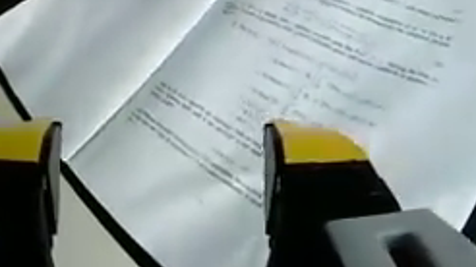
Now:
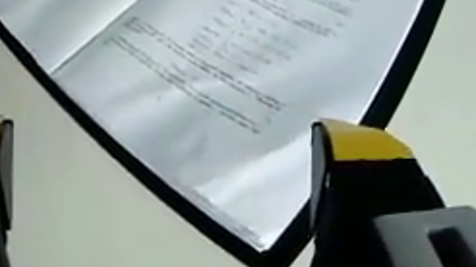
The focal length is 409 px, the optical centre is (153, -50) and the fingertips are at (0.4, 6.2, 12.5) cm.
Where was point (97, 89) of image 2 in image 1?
[124, 186]
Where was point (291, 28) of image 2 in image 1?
[374, 77]
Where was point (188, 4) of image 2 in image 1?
[232, 59]
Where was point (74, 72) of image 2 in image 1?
[95, 160]
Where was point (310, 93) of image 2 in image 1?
[410, 178]
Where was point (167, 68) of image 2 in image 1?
[208, 156]
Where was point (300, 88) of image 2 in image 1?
[396, 170]
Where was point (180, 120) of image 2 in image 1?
[229, 231]
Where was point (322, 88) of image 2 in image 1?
[427, 167]
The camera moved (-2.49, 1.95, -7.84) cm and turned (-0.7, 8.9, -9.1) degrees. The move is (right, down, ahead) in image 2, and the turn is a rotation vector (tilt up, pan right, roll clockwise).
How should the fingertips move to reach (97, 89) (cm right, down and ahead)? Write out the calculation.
Same point in image 1: (124, 186)
Lens distortion: too large to triangulate
Depth: about 25.4 cm
Right of the camera: about -3.7 cm
Down from the camera: about 9.1 cm
From the fingertips = (right, down, depth) - fingertips = (-3.7, 9.1, 25.4) - (0.4, 6.2, 12.5) = (-4.1, 2.9, 12.9) cm
If I closed now, would that point be between the fingertips? no
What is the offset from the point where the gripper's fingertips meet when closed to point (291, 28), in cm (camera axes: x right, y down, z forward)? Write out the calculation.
Same point in image 1: (374, 77)
Lens distortion: too large to triangulate
Depth: about 25.5 cm
Right of the camera: about 9.0 cm
Down from the camera: about 5.1 cm
From the fingertips = (right, down, depth) - fingertips = (9.0, 5.1, 25.5) - (0.4, 6.2, 12.5) = (8.6, -1.1, 13.0) cm
If I closed now, would that point be between the fingertips? no
